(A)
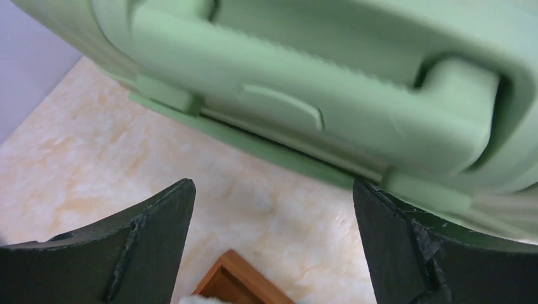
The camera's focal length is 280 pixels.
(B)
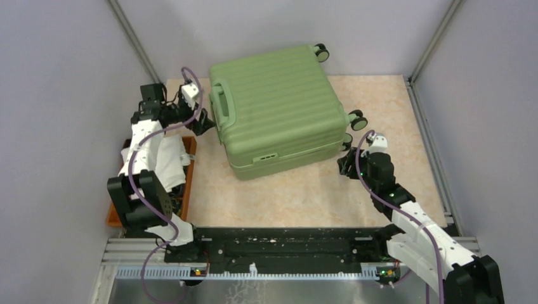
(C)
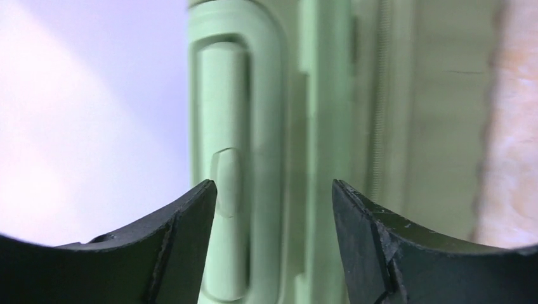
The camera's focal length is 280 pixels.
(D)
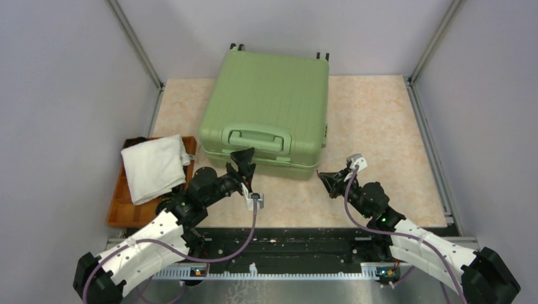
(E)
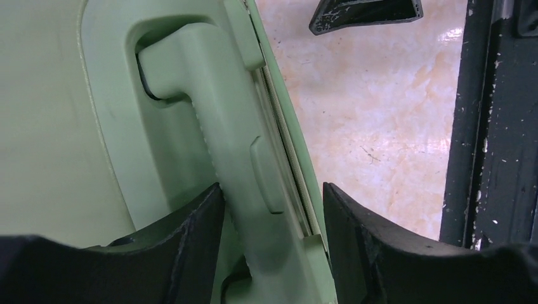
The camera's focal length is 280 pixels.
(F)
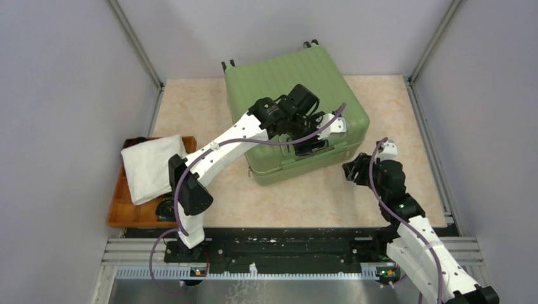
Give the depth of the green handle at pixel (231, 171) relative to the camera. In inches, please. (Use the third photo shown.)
6.3in

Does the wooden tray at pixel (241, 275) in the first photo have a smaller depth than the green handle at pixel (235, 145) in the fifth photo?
no

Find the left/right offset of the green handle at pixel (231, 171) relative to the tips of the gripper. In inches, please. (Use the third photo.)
left: 1.0in

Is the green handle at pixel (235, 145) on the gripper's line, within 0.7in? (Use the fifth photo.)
no

